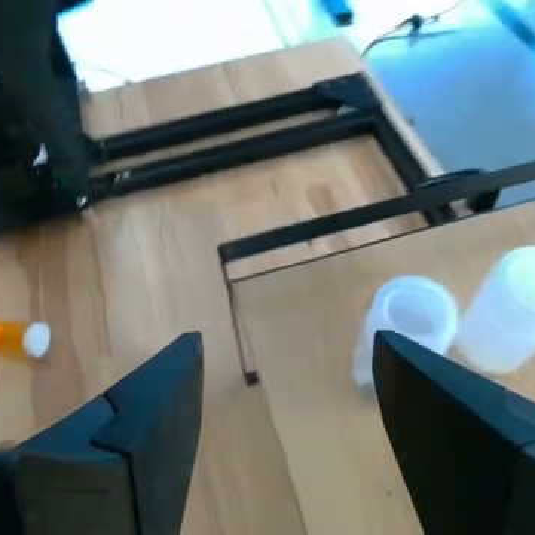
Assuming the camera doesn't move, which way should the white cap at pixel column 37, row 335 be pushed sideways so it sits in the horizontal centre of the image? Right
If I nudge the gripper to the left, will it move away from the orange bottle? No
